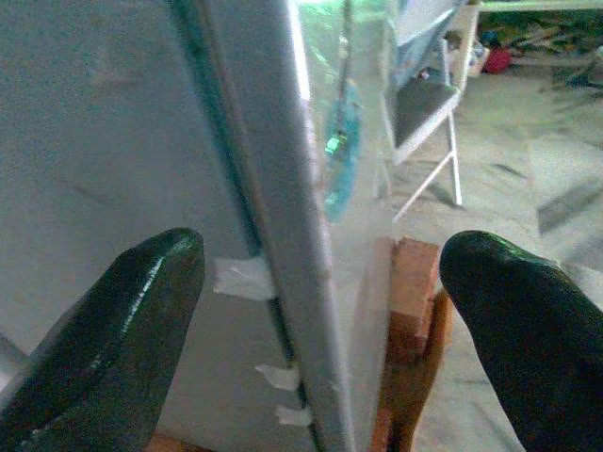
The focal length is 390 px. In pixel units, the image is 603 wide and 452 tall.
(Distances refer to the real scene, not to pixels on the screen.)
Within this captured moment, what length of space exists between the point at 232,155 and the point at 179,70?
40 millimetres

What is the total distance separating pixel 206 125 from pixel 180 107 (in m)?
0.012

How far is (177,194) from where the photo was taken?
7.45 inches

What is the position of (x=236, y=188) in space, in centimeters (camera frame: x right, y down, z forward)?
(-3.2, -1.7, 18.0)

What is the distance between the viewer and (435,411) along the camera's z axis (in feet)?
2.602

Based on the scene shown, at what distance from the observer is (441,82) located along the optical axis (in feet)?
3.391

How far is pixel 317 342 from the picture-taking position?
0.259 metres

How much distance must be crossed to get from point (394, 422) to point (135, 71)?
0.773m

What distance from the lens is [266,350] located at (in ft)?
0.934

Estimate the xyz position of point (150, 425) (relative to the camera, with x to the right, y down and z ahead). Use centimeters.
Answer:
(-2.9, 3.8, 7.2)

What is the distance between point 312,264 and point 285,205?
0.135 ft

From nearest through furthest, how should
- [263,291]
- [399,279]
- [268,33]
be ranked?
[268,33]
[263,291]
[399,279]

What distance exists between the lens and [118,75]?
0.149 metres

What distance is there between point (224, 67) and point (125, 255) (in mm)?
86

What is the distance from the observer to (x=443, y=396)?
0.814m

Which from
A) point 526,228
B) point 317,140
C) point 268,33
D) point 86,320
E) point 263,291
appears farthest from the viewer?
point 526,228

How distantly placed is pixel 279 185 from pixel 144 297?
0.109 metres

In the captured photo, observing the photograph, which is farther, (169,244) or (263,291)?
(263,291)

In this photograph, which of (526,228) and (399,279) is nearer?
(399,279)

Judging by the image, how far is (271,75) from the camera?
136mm

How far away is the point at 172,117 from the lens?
155 mm

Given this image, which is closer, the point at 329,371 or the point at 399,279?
the point at 329,371

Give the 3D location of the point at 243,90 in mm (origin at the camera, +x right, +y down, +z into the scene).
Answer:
(-23, -50, 141)
